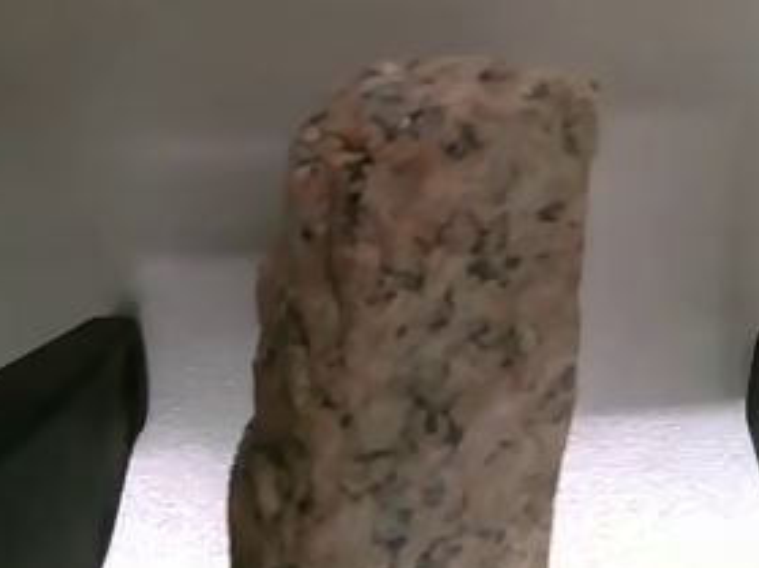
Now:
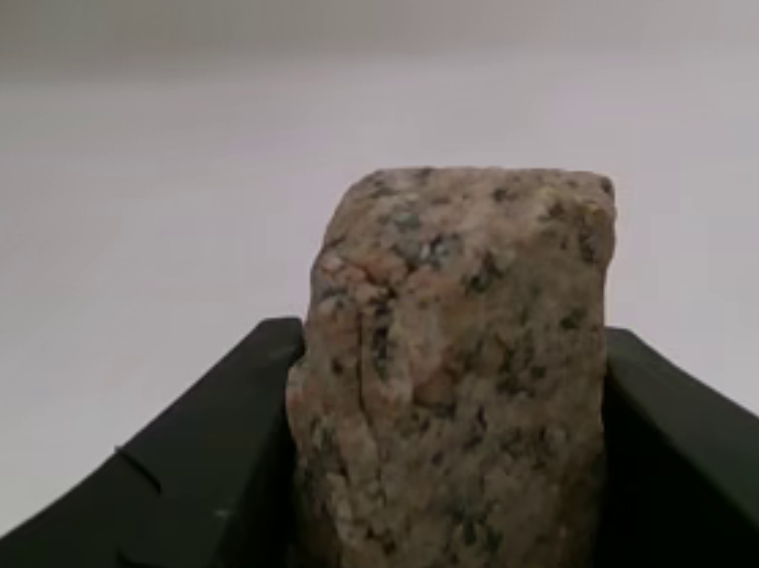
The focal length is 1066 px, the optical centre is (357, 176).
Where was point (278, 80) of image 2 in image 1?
out of view
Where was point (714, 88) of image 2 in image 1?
out of view
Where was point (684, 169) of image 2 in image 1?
out of view
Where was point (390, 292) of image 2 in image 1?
moved
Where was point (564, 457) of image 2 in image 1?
on the gripper
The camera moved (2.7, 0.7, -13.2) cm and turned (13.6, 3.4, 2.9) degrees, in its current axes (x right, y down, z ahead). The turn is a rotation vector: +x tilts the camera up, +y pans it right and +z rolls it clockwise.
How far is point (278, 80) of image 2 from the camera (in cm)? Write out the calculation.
In image 1: out of view, so can't triangulate
Depth ≈ 24.9 cm
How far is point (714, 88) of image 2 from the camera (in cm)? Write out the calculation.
In image 1: out of view, so can't triangulate
Depth ≈ 26.9 cm
